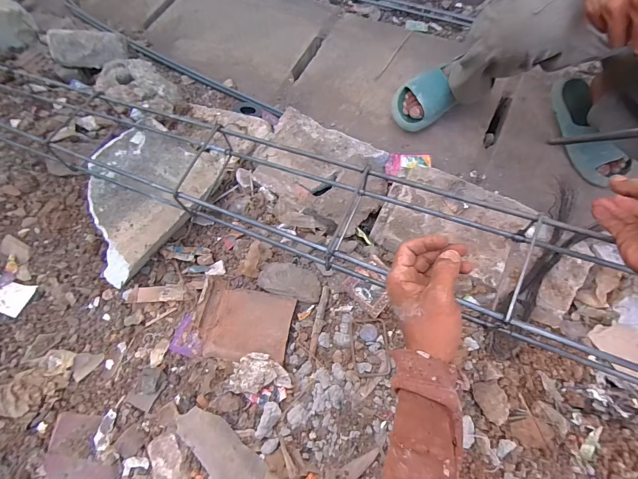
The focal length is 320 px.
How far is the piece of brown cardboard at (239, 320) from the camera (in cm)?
54.8
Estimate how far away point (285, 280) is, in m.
0.57
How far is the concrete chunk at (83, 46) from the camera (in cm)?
86.2
